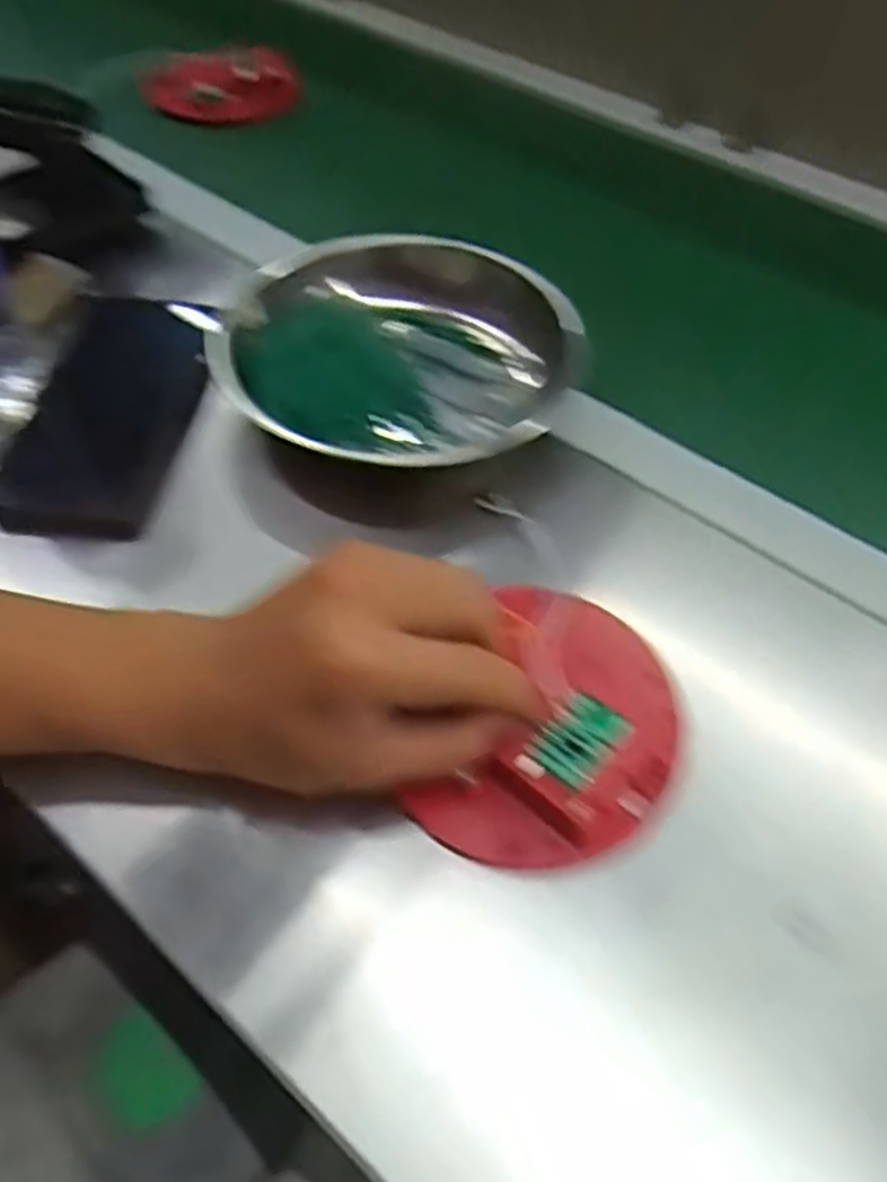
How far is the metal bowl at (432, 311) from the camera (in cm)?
44.1
